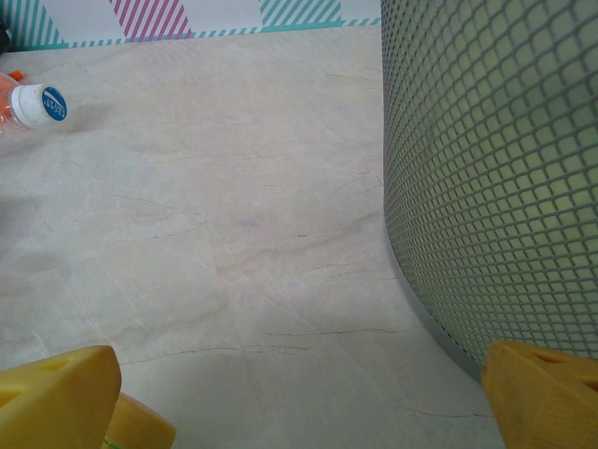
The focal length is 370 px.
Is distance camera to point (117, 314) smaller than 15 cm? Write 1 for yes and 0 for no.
0

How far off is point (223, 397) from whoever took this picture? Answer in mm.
Roughly 156 mm.

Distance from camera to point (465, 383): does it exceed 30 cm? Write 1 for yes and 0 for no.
0

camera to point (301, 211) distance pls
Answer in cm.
Roughly 21.6 cm.

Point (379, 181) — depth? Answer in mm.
Roughly 223 mm.

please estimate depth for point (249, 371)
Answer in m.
Roughly 0.161 m.

